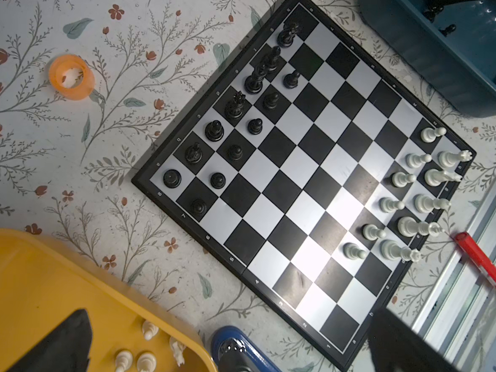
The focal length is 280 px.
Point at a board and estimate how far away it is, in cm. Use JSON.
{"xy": [295, 203], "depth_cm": 30.1}
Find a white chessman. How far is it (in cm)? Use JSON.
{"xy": [449, 159], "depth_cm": 32.2}
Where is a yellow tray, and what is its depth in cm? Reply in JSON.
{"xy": [8, 282], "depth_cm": 26.9}
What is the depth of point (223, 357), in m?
0.26
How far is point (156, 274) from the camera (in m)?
0.29
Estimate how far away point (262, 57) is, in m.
0.32
